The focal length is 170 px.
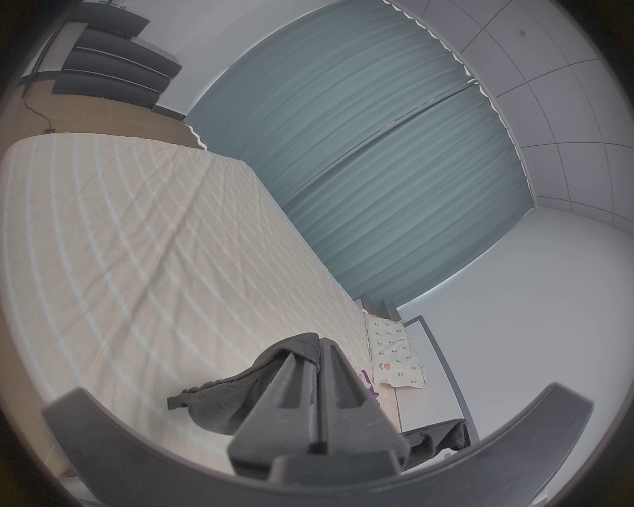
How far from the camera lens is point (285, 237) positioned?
1063 millimetres

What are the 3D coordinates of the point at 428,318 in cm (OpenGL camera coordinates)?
(105.6, -61.3, -137.6)

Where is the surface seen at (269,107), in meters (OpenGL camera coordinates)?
(-0.466, 1.435, -1.341)

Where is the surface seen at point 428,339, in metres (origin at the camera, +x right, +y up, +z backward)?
(0.933, -0.725, -1.183)

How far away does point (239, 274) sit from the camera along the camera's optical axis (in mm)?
561

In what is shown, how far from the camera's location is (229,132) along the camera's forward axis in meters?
1.467

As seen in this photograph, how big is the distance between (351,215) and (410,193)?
23.65 inches

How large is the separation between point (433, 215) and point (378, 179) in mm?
645

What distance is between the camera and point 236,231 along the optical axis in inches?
26.88

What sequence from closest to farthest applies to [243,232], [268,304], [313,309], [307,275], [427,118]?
[268,304]
[243,232]
[313,309]
[307,275]
[427,118]

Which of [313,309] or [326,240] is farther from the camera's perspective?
[326,240]

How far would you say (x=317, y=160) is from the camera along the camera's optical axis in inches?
57.34

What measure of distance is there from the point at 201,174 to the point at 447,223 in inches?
78.70

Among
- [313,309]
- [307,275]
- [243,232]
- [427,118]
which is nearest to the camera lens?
[243,232]

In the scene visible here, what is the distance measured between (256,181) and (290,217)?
0.540m

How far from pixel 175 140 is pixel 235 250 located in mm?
1655

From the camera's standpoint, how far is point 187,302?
1.156ft

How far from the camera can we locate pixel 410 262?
163.9cm

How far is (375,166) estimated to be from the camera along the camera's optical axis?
139.5 cm

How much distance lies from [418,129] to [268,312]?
72.92 inches

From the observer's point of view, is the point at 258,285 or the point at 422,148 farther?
the point at 422,148

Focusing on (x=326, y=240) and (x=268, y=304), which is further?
(x=326, y=240)

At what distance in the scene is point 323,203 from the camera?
5.150ft
